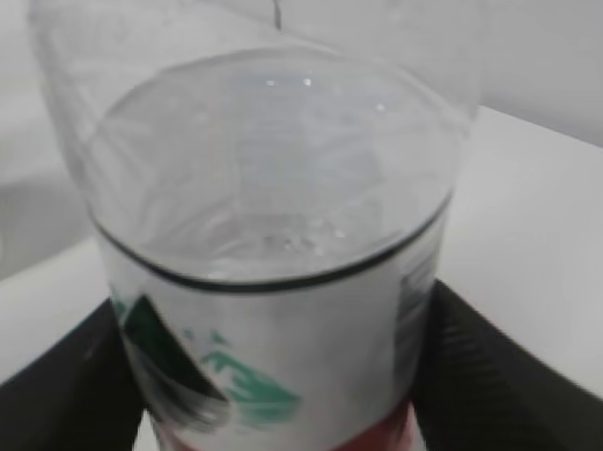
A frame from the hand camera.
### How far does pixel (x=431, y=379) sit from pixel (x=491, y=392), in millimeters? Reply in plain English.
Pixel (x=491, y=392) and pixel (x=431, y=379) are 26 mm apart.

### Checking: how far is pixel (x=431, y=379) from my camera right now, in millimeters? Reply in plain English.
The depth of pixel (x=431, y=379) is 108 mm.

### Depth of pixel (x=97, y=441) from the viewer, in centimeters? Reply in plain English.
The camera sees pixel (x=97, y=441) at a depth of 8.9 cm.

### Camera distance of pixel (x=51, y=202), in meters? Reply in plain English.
Along the camera's viewing axis, pixel (x=51, y=202) is 0.265 m out.

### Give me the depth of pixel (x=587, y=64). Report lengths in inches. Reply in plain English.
The distance between the lens and pixel (x=587, y=64) is 12.0 in.

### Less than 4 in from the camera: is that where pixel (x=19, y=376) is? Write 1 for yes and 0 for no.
1

